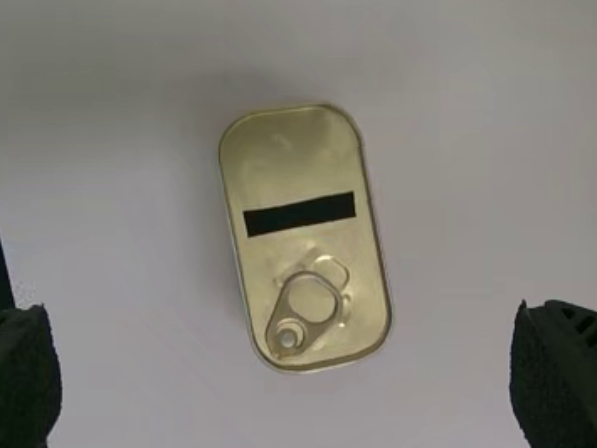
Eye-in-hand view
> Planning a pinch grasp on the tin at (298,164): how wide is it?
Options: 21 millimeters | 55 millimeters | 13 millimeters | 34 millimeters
55 millimeters
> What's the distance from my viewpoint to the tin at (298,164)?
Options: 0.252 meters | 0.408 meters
0.252 meters
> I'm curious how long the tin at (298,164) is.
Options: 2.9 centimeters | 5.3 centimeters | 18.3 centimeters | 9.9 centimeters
9.9 centimeters
